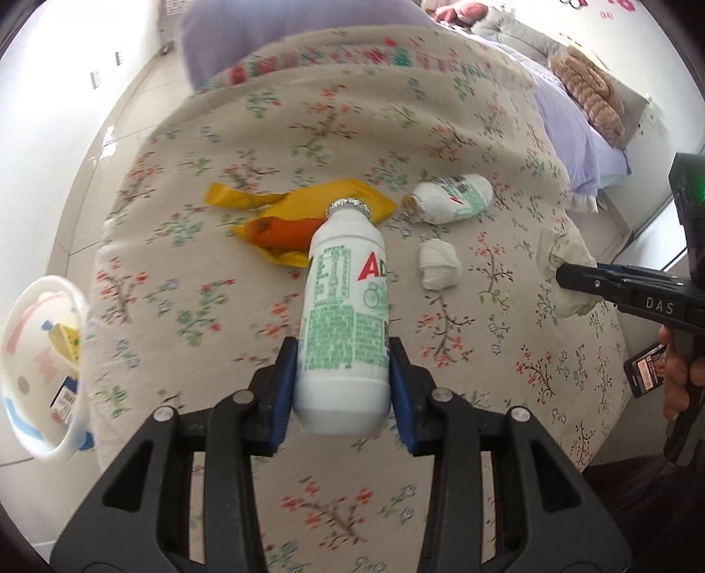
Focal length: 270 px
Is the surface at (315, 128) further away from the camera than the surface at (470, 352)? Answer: Yes.
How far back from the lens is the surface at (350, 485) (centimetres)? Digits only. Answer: 13.0
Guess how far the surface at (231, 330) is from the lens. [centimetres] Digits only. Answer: 16.6
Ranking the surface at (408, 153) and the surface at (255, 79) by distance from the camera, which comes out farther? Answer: surface at (408, 153)
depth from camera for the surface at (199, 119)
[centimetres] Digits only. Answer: 20.4
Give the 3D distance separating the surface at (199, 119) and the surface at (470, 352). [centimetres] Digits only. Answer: 31.8
